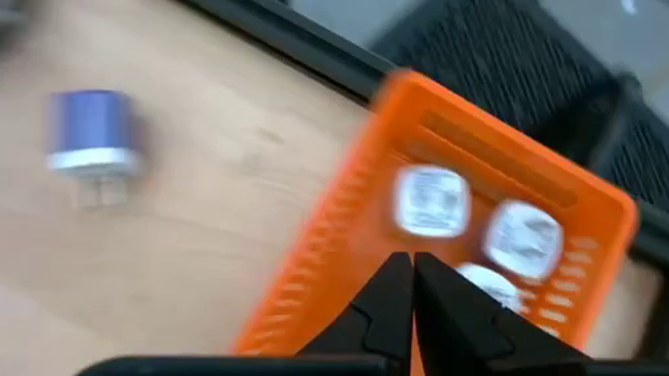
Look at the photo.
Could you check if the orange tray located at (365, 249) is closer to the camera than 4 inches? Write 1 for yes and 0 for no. 0
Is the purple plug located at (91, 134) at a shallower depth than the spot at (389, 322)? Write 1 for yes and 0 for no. 0
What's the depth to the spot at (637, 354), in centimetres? approx. 20.9 centimetres
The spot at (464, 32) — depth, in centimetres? approx. 53.3 centimetres
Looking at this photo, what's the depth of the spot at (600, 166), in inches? approx. 7.3 inches
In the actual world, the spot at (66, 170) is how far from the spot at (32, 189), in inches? approx. 1.5 inches
